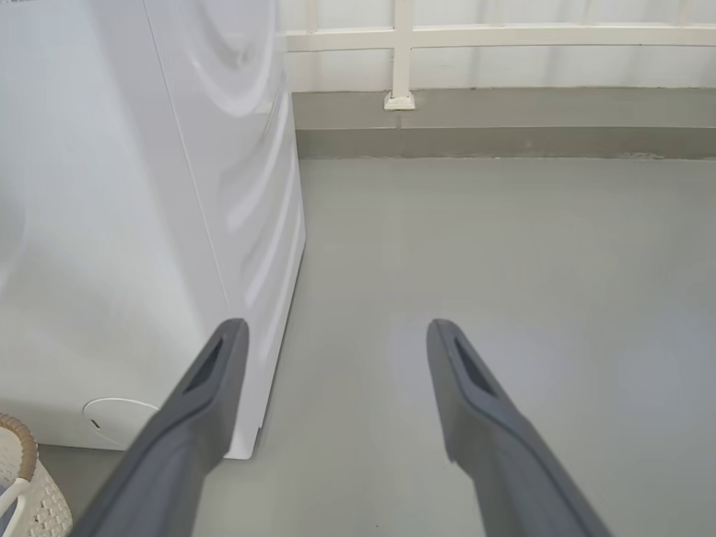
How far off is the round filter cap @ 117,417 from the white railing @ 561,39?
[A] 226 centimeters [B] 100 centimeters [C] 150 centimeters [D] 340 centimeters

[B]

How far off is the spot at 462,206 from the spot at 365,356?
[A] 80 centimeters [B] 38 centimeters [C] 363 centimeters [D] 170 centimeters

[B]

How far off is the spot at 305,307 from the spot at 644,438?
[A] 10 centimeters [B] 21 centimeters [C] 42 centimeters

[C]

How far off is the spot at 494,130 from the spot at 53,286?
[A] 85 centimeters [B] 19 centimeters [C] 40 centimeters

[A]

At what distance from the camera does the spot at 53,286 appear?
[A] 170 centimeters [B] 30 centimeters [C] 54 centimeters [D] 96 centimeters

[B]

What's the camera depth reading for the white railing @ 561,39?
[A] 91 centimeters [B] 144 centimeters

[A]

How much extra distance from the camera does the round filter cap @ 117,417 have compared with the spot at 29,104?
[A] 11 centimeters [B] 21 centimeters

[B]

